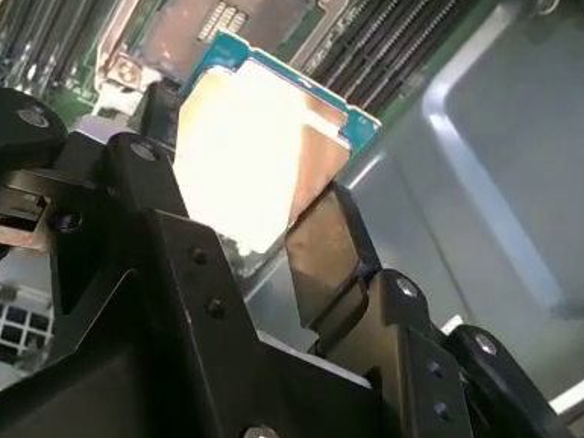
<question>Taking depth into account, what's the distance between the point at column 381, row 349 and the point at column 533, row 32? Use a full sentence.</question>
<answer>Taking depth into account, the point at column 381, row 349 and the point at column 533, row 32 are 17.3 cm apart.</answer>
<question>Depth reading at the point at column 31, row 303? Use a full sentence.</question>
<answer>Judging by eye, the point at column 31, row 303 is 33.4 cm from the camera.</answer>
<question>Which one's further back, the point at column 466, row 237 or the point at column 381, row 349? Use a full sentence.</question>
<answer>Of the point at column 466, row 237 and the point at column 381, row 349, the one sitting further away is the point at column 466, row 237.</answer>
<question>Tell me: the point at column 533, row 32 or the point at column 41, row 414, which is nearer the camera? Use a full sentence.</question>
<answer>Weighing the point at column 533, row 32 against the point at column 41, row 414 for camera distance, the nearer is the point at column 41, row 414.</answer>
